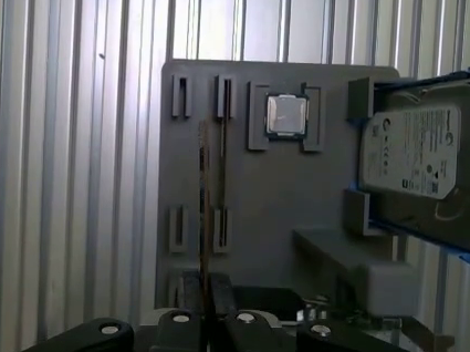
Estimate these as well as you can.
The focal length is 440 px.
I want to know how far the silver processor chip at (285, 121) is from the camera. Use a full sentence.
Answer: The distance between the camera and the silver processor chip at (285, 121) comes out to 36.2 cm.
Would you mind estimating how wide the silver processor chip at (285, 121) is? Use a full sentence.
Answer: The estimated width of the silver processor chip at (285, 121) is 3.3 cm.
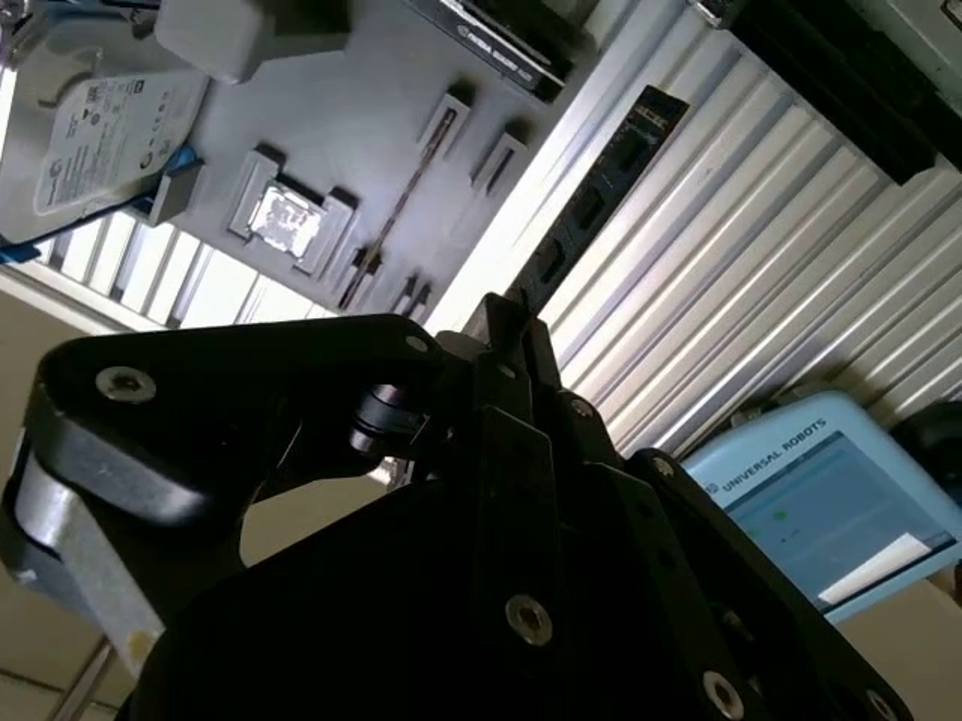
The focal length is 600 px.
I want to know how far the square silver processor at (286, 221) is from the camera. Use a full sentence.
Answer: The distance between the camera and the square silver processor at (286, 221) comes out to 34.6 cm.
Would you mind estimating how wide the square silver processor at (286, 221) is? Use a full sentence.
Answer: The estimated width of the square silver processor at (286, 221) is 3.6 cm.
